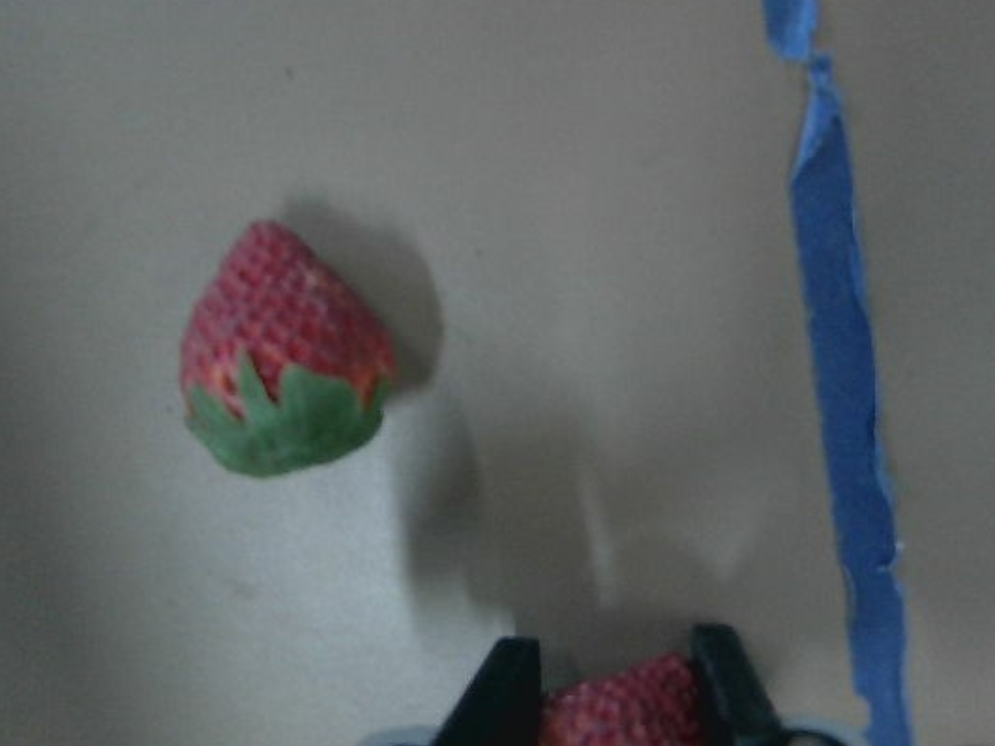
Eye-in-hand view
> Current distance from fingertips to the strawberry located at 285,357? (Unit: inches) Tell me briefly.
Right now, the strawberry located at 285,357 is 3.4 in from the gripper tips.
